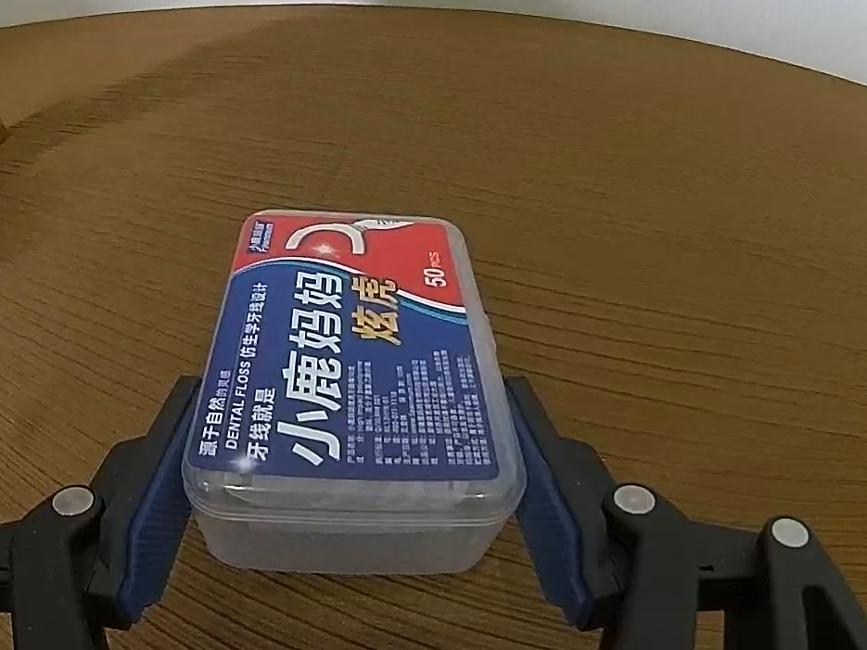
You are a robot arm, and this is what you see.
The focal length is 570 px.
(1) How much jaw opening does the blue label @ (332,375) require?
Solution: 1.9 in
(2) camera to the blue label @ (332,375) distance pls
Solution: 3.9 in
